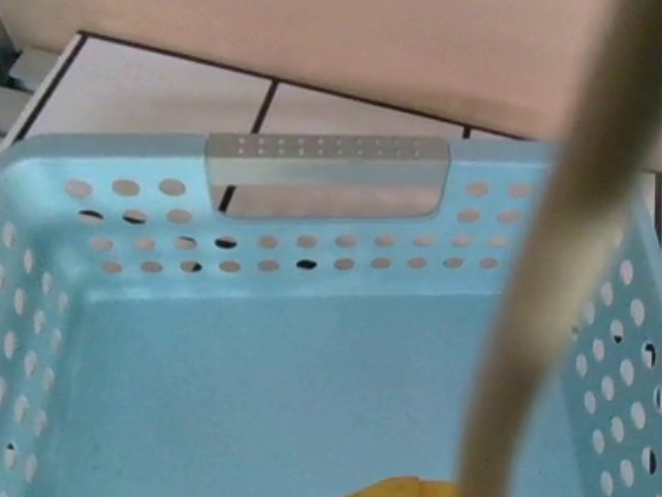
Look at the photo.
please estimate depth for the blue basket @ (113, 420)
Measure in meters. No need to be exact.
0.26 meters

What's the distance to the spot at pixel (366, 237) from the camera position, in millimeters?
258 millimeters

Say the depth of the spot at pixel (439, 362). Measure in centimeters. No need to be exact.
27 centimeters

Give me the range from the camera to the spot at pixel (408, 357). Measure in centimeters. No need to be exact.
27 centimeters

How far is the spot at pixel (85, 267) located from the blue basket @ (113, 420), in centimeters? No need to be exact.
6 centimeters

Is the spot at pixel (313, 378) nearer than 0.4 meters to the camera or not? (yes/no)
Yes

